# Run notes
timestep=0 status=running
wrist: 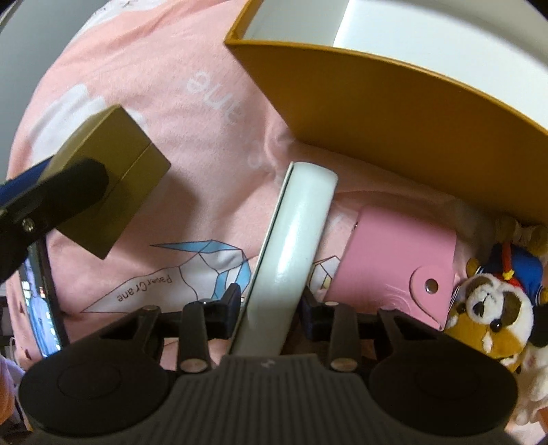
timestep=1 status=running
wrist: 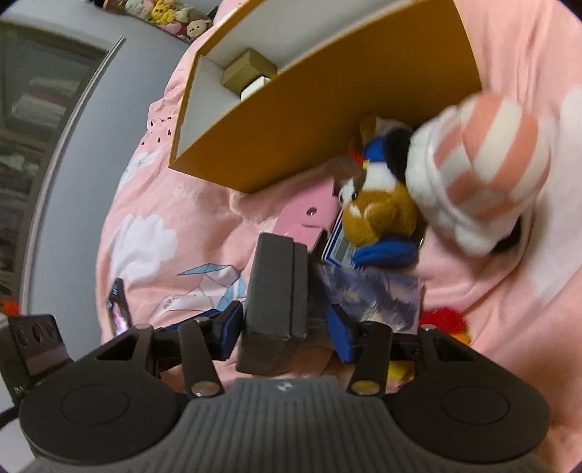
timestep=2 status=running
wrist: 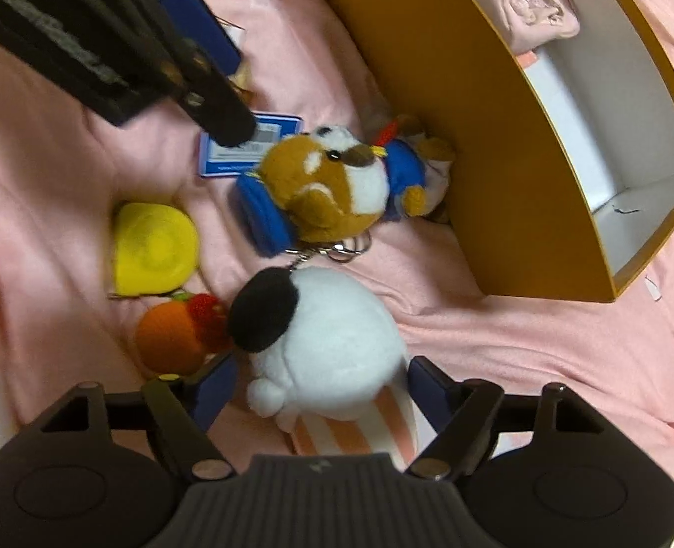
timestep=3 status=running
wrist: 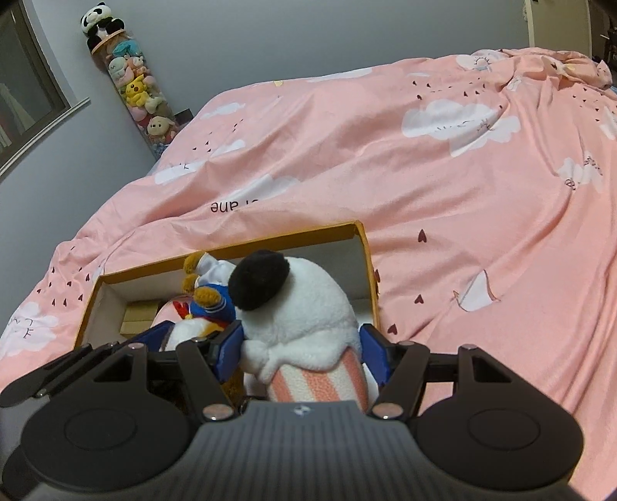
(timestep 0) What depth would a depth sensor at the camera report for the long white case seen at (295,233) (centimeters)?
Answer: 12.6
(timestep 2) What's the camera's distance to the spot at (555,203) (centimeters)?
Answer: 14.1
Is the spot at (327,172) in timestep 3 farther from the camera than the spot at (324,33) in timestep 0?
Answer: Yep
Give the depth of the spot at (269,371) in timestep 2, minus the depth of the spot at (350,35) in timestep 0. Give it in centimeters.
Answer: -3.2
